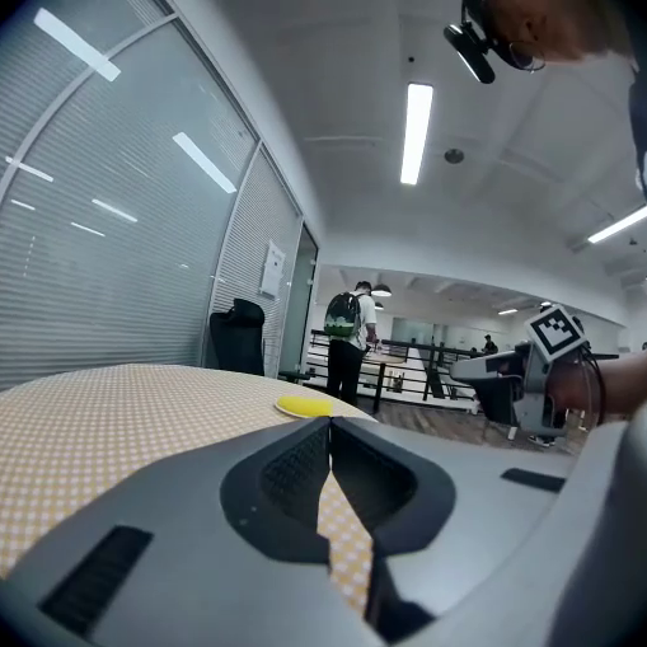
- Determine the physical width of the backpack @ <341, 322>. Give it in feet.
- about 1.1 feet
